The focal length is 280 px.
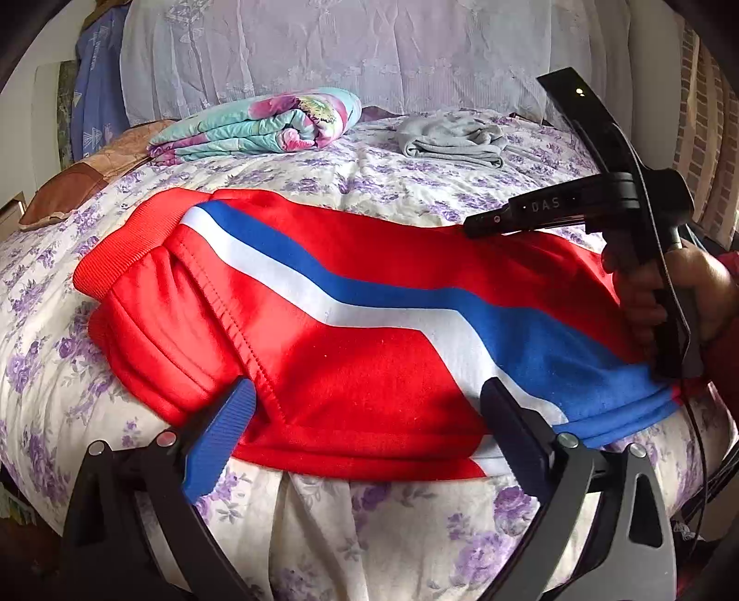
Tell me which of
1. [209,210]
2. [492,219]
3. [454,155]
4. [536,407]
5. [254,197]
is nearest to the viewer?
[536,407]

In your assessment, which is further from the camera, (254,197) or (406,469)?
(254,197)

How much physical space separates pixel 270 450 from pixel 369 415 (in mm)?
41

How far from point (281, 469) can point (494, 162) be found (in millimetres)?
630

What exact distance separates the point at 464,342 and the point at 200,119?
645 mm

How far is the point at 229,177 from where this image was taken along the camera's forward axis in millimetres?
339

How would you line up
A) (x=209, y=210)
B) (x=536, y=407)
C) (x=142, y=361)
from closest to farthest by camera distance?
1. (x=142, y=361)
2. (x=536, y=407)
3. (x=209, y=210)

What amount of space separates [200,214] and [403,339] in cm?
12.6

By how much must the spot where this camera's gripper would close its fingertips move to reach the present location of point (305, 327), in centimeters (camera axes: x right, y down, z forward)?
(-3.0, -2.3, 0.6)

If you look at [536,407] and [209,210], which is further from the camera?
[209,210]

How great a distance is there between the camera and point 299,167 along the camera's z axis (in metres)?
0.341

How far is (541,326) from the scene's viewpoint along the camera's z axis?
13.6cm

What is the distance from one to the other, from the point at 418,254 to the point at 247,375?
0.423ft

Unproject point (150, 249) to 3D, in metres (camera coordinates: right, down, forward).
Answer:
(-0.106, -0.027, 0.108)

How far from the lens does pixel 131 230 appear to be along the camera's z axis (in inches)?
4.32

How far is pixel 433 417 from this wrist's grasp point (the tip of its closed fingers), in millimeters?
38

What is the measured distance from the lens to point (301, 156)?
0.387 metres

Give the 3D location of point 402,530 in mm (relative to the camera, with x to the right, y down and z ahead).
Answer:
(13, 81, 77)

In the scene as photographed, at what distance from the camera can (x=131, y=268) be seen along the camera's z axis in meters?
0.094

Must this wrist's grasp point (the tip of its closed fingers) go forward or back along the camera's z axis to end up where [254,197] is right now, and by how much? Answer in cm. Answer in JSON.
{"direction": "forward", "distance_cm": 3.3}

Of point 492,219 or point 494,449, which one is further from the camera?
point 492,219

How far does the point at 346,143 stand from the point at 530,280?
51.9 cm

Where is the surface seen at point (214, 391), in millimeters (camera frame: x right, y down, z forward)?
(-61, 35, 98)

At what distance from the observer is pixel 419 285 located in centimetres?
16.5

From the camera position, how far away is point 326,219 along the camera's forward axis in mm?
189

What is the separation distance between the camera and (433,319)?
143 millimetres

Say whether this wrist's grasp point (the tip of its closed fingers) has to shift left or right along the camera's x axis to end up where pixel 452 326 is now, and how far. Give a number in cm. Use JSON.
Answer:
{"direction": "right", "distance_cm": 4.3}
